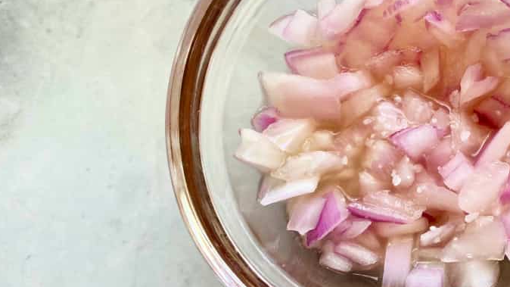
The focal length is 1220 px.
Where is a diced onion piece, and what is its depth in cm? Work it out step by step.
Position in the image: (301, 95)
Edges: (261, 82), (339, 108)
Size in the image = √((339 - 261)² + (108 - 82)²) = 82 px
Actual size ≈ 1.8 cm
Depth = focal length · actual size / size in the image = 1220 · 1.8 / 82 = 26.8 cm
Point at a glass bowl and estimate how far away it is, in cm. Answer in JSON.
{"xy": [235, 98], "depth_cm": 27.9}
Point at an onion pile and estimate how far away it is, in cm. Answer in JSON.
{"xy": [426, 121], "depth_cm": 26.9}
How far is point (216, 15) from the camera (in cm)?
26.5
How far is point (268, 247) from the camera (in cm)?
27.2
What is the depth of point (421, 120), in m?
0.27
